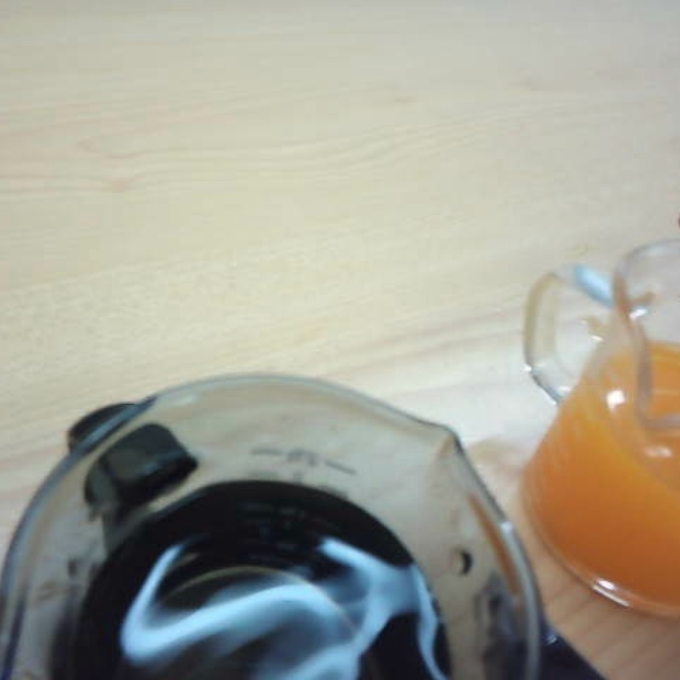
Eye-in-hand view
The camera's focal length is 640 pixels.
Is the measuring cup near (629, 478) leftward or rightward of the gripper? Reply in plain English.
Right.
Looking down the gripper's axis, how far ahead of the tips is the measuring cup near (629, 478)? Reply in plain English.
That'd be 3 cm.
